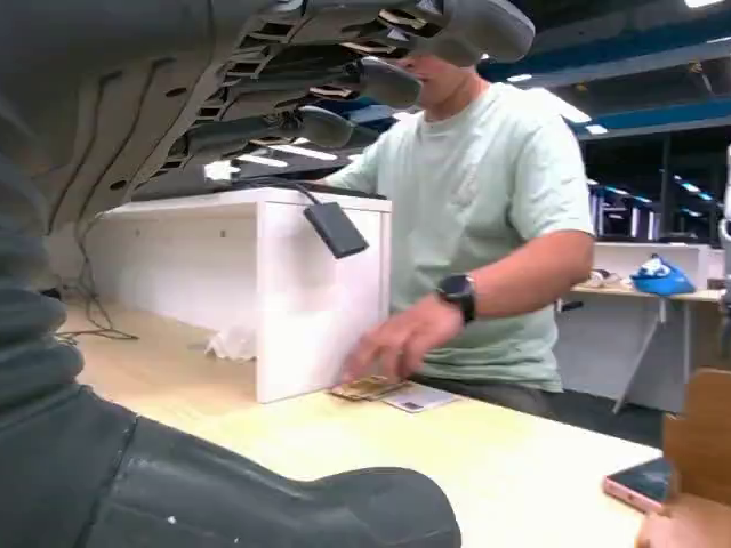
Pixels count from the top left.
<question>What's the distance from my viewpoint to the spot at pixel (343, 371)?
(A) 122 centimeters (B) 65 centimeters</question>
<answer>(B)</answer>
<question>Let me know the depth of the spot at pixel (692, 395).
(A) 22 centimeters (B) 44 centimeters</question>
<answer>(A)</answer>
<question>Distance of the spot at pixel (442, 475) relative to the spot at pixel (729, 434)?
(A) 51 centimeters (B) 11 centimeters (C) 23 centimeters</question>
<answer>(C)</answer>
<question>At what distance from the camera does the spot at pixel (729, 434) appear?
(A) 10 centimeters (B) 5 centimeters (C) 21 centimeters (D) 44 centimeters</question>
<answer>(C)</answer>
<question>Now find how far the spot at pixel (547, 381) is from the spot at pixel (713, 429).
(A) 233 centimeters (B) 70 centimeters (C) 425 centimeters (D) 128 centimeters</question>
<answer>(B)</answer>
<question>how much farther is the spot at pixel (547, 381) compared to the spot at pixel (713, 429)
(A) 67 centimeters (B) 107 centimeters</question>
<answer>(A)</answer>
<question>checking depth order, the spot at pixel (436, 369) or the spot at pixel (442, 475) nearer the camera?
(A) the spot at pixel (442, 475) (B) the spot at pixel (436, 369)</question>
<answer>(A)</answer>
